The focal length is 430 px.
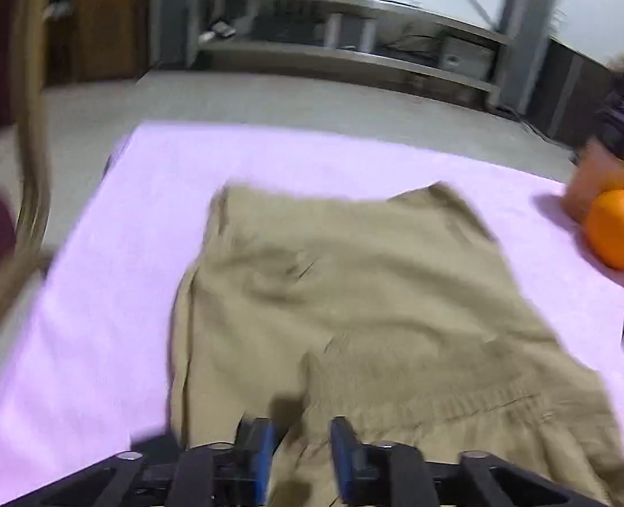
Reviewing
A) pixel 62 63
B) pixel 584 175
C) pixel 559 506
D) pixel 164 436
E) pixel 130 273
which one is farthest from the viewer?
pixel 62 63

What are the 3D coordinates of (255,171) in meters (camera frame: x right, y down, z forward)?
(-0.058, -0.087, 0.439)

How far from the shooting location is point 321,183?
1.433 feet

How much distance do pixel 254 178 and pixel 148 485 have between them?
1.227 feet

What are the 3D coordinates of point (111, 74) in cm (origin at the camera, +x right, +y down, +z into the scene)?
(-96.7, -92.5, 180.7)

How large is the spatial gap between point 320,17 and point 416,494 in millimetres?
2264

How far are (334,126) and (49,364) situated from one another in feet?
4.889

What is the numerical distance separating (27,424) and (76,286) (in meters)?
0.116

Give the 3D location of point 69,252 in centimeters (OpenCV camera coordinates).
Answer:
(-19.6, -0.8, 30.6)

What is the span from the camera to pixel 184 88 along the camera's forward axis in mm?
1780

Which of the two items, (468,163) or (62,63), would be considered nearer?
(468,163)

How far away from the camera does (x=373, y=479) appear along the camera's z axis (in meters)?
0.089

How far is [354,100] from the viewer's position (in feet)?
6.119

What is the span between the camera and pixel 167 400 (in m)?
0.219

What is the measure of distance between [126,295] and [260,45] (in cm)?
194.7

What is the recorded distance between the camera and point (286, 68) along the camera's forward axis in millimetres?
2132

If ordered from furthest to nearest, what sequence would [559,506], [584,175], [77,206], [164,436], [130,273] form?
1. [77,206]
2. [584,175]
3. [130,273]
4. [164,436]
5. [559,506]

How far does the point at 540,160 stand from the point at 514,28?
2.631ft

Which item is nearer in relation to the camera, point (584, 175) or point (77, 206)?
point (584, 175)

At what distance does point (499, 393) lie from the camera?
0.229 m

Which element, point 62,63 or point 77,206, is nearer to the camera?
point 77,206

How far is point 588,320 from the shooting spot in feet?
1.099

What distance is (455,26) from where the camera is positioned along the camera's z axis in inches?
74.71
